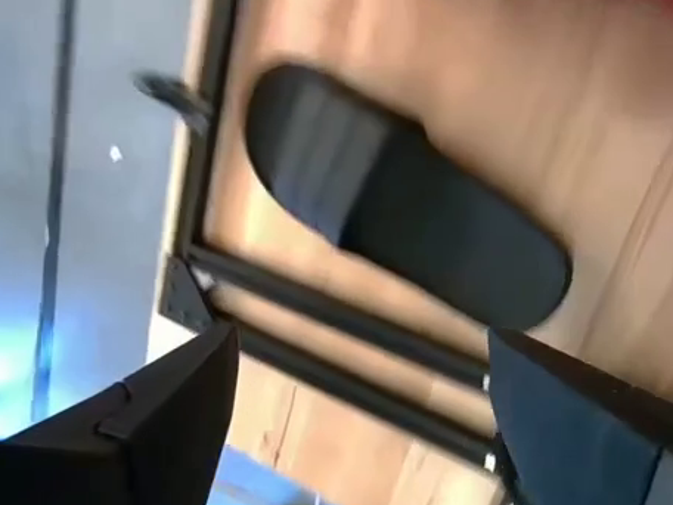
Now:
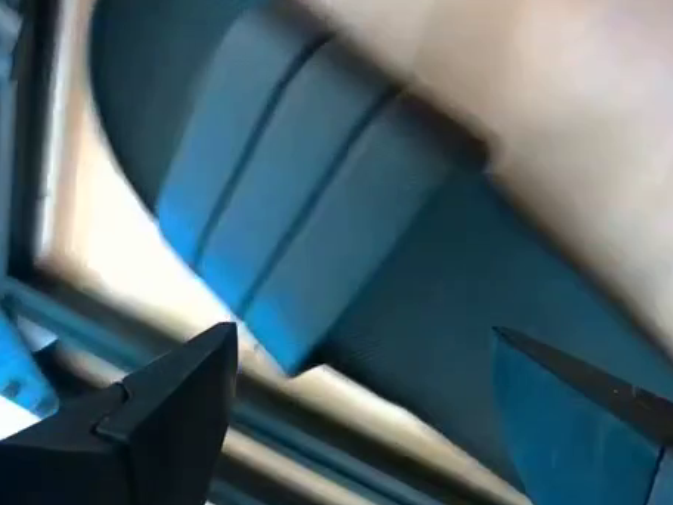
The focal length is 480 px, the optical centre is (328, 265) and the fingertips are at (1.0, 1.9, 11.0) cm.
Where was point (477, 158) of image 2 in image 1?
[422, 132]
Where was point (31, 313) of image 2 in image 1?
[201, 264]
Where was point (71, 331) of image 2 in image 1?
[222, 270]
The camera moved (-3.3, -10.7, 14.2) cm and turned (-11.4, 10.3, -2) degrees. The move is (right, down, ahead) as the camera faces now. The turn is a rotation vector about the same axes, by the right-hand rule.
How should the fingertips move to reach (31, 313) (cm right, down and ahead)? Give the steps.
In image 1: (201, 264)
Lens distortion: small
Without the rotation = (201, 264) rotated by (11.4, -10.3, 2) degrees = (100, 157)
Shift in y = 157 - 313 = -156 px
Pixels from centre = 157 - 265 = -108 px
Depth = (focal length * move down - pixels from centre * move ahead) / shift = (480 * (-10.7) - (-108) * 14.2) / (-156) = (-5136 - (-1533.6)) / (-156) = -3602.4 / (-156) = 23.1 cm
Right of the camera = (x - centre x) * depth / focal length = (31 - 328) * 23.1 / 480 = -14.3 cm
Down from the camera = (y - centre y) * depth / focal length = (313 - 265) * 23.1 / 480 = 2.3 cm
Offset = (right, down, depth) - fingertips = (-14.3, 2.3, 23.1) - (1.0, 1.9, 11.0) = (-15.3, 0.4, 12.1) cm
Between the fingers? no
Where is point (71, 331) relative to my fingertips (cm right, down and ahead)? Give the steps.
In image 1: (222, 270)
Lens distortion: small
Without the rotation = (222, 270) rotated by (11.4, -10.3, 2) degrees = (125, 165)
Shift in y = 165 - 331 = -166 px
Pixels from centre = 165 - 265 = -100 px
Depth = (focal length * move down - pixels from centre * move ahead) / shift = (480 * (-10.7) - (-100) * 14.2) / (-166) = (-5136 - (-1420)) / (-166) = -3716 / (-166) = 22.4 cm
Right of the camera = (x - centre x) * depth / focal length = (71 - 328) * 22.4 / 480 = -12.0 cm
Down from the camera = (y - centre y) * depth / focal length = (331 - 265) * 22.4 / 480 = 3.1 cm
Offset = (right, down, depth) - fingertips = (-12.0, 3.1, 22.4) - (1.0, 1.9, 11.0) = (-13.0, 1.2, 11.4) cm
Between the fingers? no
